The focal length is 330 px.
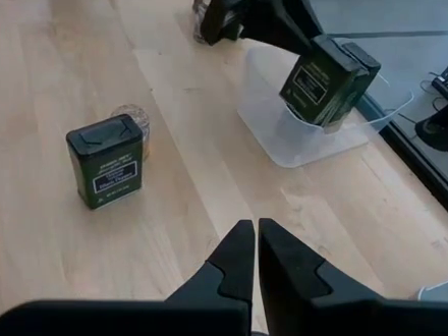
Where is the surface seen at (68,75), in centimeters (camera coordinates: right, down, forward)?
(-20.1, -11.9, 42.5)

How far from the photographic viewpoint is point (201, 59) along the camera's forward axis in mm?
511

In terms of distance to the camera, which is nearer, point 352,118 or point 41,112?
point 41,112

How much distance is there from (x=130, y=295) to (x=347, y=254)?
0.224 m

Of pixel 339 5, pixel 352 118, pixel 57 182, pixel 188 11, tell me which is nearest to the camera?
pixel 57 182

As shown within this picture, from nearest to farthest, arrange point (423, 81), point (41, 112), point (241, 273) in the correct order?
point (241, 273), point (41, 112), point (423, 81)

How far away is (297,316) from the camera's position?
62 millimetres

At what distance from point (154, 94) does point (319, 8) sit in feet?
9.175

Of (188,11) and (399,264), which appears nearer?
(399,264)

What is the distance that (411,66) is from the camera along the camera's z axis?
2.510m

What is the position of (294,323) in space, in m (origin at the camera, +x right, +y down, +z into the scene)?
(0.014, 0.030, 0.064)

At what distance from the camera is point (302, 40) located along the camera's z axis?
1.181ft

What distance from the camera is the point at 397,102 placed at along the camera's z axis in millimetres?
426

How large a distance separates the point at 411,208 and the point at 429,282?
0.097 m

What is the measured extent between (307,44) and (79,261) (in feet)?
1.044

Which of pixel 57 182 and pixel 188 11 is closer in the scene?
pixel 57 182

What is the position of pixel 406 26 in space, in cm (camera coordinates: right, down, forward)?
(162.7, -125.5, 294.0)

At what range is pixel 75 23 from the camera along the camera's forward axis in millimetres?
499

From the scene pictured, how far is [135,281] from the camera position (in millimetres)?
285

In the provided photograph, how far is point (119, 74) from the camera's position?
0.449 metres

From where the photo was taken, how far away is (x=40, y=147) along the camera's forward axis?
13.74 inches

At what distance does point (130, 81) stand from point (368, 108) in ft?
1.130

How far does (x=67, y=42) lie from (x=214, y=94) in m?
0.221
